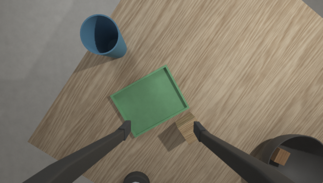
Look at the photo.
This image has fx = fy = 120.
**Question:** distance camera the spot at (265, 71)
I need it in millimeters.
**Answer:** 393 mm

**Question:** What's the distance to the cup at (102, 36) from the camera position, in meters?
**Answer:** 0.330 m

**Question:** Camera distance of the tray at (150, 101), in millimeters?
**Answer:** 388 mm

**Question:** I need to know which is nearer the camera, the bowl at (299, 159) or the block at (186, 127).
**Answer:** The block

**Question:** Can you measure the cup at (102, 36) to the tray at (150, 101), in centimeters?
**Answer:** 22.6 cm

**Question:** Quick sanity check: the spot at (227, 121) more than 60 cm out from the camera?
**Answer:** No

